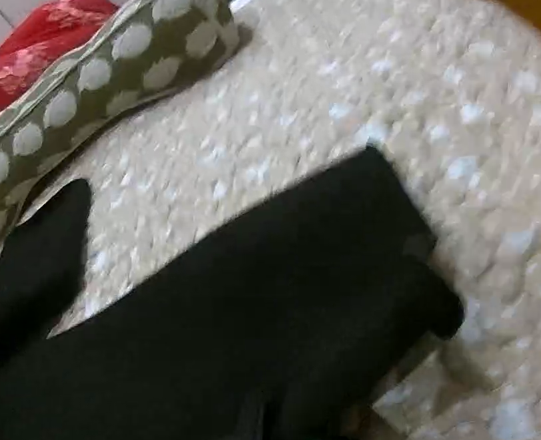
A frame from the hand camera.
the pants located at (x=171, y=361) or point (x=155, y=292) nearer camera: pants located at (x=171, y=361)
camera range gap point (x=326, y=80) over point (x=317, y=400) (centimeters): 14.6
point (x=476, y=73) z-depth (centimeters): 18.8
nearest pick (point (x=524, y=85), point (x=235, y=332)): point (x=235, y=332)
